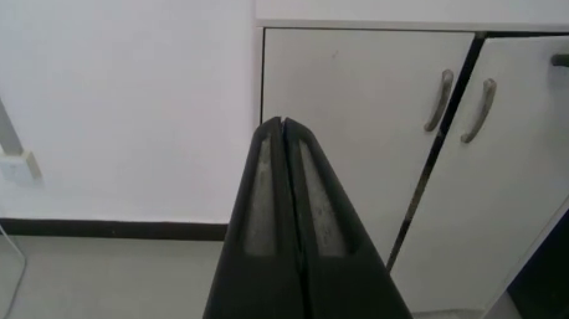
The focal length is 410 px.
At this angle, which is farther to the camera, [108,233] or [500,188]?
[108,233]

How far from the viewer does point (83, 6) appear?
26.21 inches

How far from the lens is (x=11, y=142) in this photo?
2.731 feet

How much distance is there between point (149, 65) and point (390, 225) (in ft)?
1.68

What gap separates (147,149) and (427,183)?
57.7 cm

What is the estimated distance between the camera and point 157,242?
3.492ft

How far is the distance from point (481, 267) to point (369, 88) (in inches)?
18.02

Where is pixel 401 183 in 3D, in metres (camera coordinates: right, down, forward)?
(0.167, 0.034, 0.611)

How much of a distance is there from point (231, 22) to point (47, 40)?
13.22 inches

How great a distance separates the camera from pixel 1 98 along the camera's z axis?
77.1 centimetres

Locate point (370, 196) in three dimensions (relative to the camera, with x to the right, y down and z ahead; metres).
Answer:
(0.126, 0.055, 0.626)

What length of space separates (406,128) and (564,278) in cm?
56.6

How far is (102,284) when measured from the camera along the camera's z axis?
96.9 cm

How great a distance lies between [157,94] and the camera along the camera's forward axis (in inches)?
31.03

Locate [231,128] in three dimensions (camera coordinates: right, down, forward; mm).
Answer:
(-113, -66, 853)

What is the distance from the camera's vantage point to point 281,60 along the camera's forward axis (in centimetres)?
45.0

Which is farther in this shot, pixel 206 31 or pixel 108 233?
pixel 108 233

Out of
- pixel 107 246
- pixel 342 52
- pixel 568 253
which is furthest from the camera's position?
pixel 107 246

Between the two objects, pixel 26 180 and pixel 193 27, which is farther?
pixel 26 180

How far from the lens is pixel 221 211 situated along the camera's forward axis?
1020mm

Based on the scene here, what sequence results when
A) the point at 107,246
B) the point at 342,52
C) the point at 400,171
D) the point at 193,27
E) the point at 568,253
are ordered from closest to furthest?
1. the point at 342,52
2. the point at 400,171
3. the point at 193,27
4. the point at 568,253
5. the point at 107,246

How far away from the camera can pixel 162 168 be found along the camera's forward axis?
3.017 ft

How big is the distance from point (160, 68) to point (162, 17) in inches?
3.92
